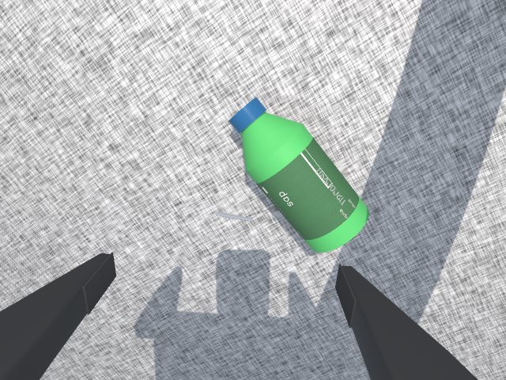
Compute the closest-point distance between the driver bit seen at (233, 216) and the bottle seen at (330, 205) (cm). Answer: 4
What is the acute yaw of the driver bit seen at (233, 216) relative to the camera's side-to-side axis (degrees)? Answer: 9
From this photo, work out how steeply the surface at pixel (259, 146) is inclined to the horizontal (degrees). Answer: 36
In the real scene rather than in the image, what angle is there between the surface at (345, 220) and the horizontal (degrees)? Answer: 22
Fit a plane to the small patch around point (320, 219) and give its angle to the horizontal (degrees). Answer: 7
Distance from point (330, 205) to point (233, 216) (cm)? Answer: 11
